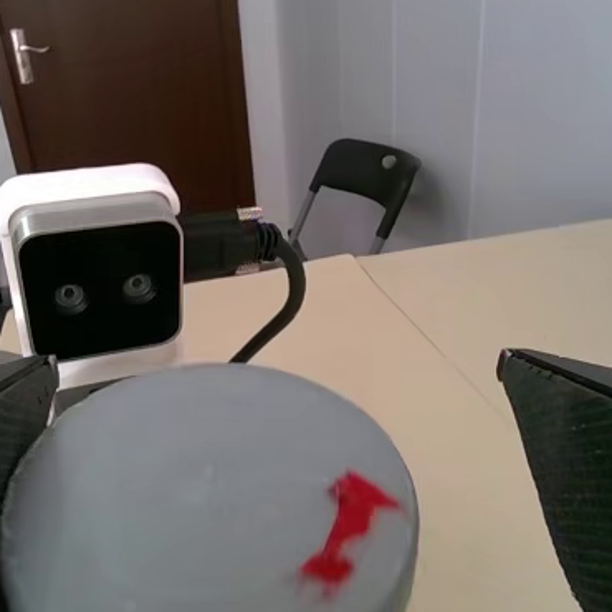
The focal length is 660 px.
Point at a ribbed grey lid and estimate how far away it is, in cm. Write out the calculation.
Position in the image: (169, 511)
Edges: (1, 529), (414, 554)
Size in pixels = √((414 - 1)² + (554 - 529)²) = 414 px
Actual size ≈ 4.5 cm
Distance = focal length × actual size / size in pixels = 660 × 4.5 / 414 = 7.2 cm
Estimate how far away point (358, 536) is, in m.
0.069
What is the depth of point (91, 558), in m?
0.070
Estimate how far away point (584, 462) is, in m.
0.078
